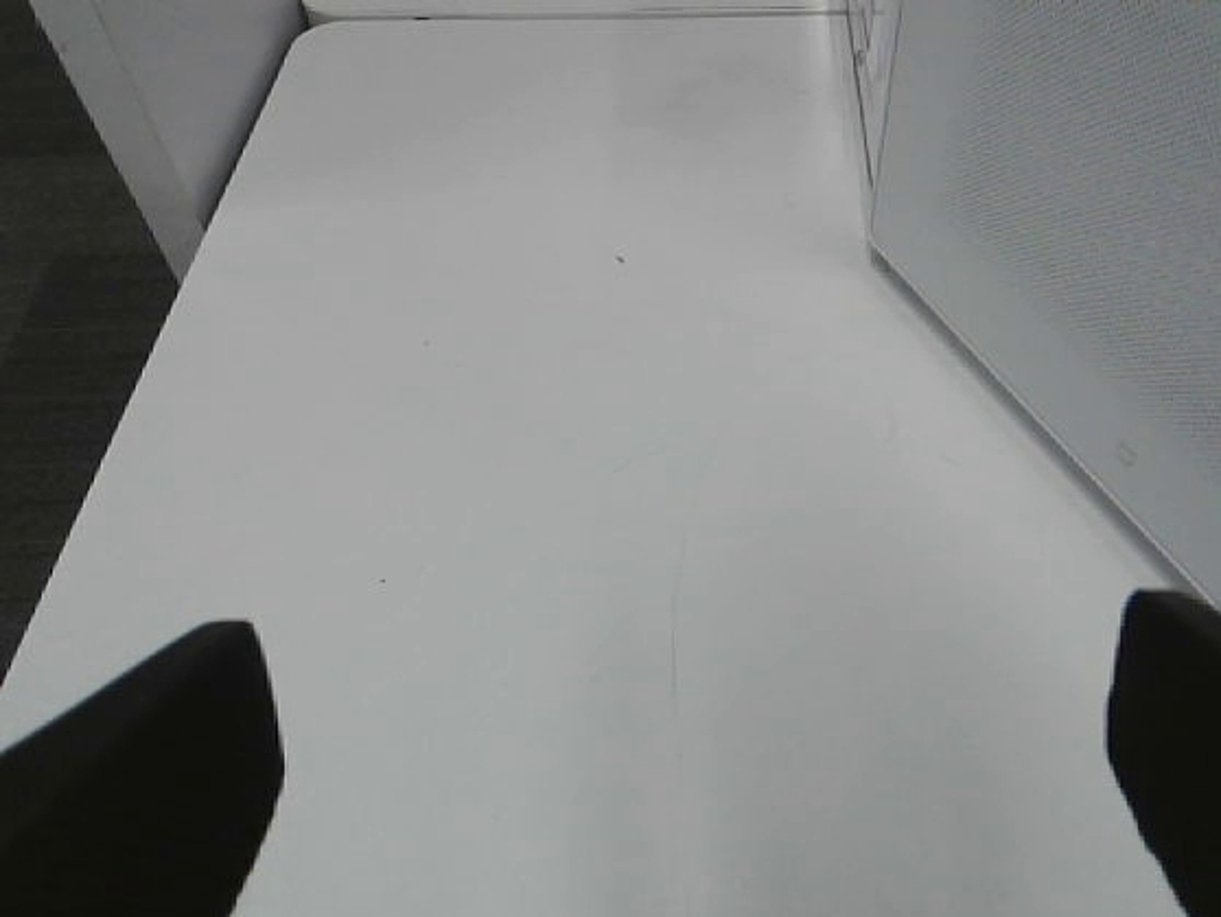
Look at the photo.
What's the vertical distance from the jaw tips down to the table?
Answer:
Around 0.242m
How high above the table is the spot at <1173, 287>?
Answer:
Around 0.112m
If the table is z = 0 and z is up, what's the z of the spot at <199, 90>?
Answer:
Around 0.041m
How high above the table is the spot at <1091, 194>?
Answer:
Around 0.119m
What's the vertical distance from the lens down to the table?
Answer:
Around 0.356m
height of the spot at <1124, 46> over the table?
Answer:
Around 0.170m
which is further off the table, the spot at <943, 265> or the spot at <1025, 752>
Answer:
The spot at <943, 265>
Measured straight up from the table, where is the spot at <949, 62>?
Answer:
Around 0.122m
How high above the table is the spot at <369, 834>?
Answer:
Around 0.000m
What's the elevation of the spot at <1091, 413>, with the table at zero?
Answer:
Around 0.039m
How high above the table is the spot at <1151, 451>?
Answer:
Around 0.047m
